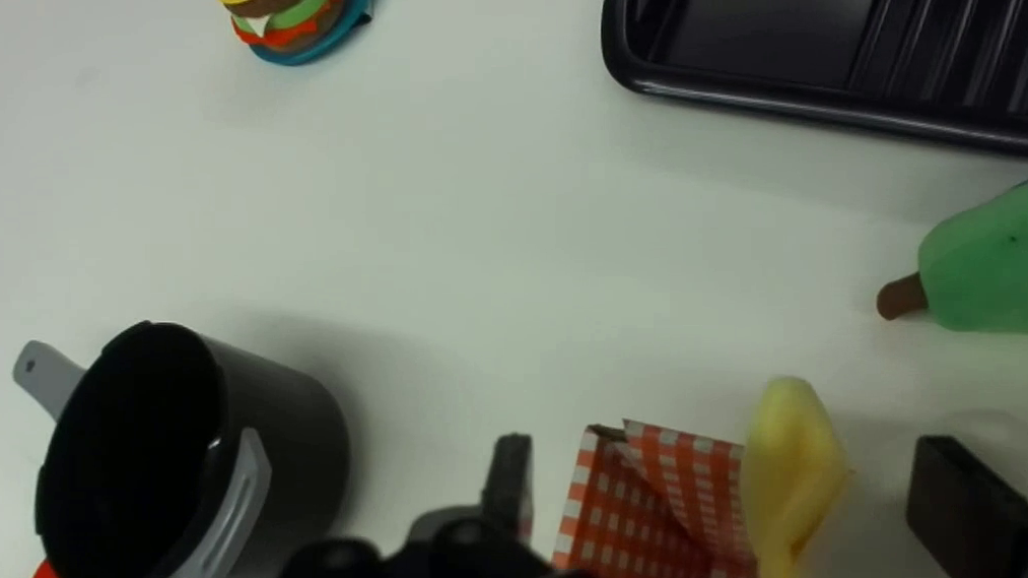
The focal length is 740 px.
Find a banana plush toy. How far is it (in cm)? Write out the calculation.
Pixel: (792, 458)
Opposite edges: (740, 494), (830, 511)
Size in pixels = √((830 - 740)² + (511 - 494)²) = 92 px
Physical size ≈ 2.3 cm
Depth = focal length × physical size / size in pixels = 740 × 2.3 / 92 = 18.5 cm
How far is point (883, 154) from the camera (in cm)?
33.4
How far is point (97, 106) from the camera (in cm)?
52.4
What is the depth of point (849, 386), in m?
0.31
